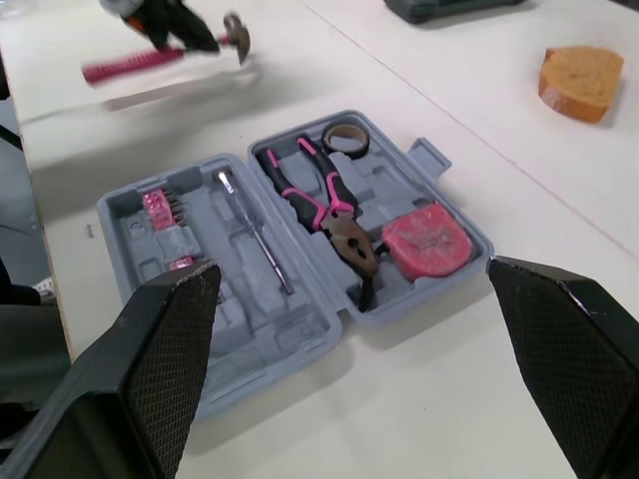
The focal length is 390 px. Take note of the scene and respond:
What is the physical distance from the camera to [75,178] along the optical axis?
358 millimetres

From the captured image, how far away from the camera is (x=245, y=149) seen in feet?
1.223

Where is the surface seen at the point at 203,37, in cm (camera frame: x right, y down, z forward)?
(-11.8, -20.3, 38.4)

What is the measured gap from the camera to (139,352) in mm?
60

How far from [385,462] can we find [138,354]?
0.200m

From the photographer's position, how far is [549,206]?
32.5 cm

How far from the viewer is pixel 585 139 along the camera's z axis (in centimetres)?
37.6

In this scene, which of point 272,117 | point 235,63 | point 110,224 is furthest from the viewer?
point 235,63

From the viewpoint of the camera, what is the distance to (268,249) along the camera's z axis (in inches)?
11.28

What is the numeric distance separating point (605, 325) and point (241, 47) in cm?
45.6

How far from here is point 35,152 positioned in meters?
0.382

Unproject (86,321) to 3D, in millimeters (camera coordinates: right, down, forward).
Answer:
(-166, 56, 273)

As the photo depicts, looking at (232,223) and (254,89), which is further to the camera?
(254,89)

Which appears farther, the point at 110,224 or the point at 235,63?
the point at 235,63

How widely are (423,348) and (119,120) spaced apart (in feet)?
1.230

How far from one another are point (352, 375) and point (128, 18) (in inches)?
14.33

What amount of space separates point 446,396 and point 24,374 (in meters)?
0.388

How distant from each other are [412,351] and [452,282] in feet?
0.175

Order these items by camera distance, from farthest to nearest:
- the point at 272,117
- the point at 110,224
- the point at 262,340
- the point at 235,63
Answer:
the point at 235,63
the point at 272,117
the point at 110,224
the point at 262,340

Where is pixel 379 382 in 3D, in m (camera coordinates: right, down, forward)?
(0.036, 0.088, 0.242)

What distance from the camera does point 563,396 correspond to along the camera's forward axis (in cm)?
7.3

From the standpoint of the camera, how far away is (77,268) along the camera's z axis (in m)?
0.299

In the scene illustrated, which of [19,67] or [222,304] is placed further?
[19,67]
